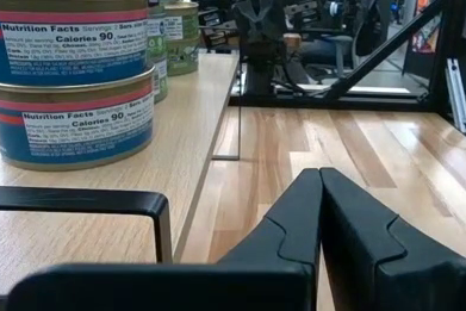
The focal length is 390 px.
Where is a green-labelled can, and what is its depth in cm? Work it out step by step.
Position in the image: (182, 31)
Endpoints: (181, 2), (181, 39)
Size in the image = 39 - 2 = 37 px
True size ≈ 3.4 cm
Distance from the camera = focal length * true size / size in the image = 390 * 3.4 / 37 = 35.8 cm
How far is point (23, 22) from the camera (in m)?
0.158
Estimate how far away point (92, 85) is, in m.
0.176
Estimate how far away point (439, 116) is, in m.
0.780
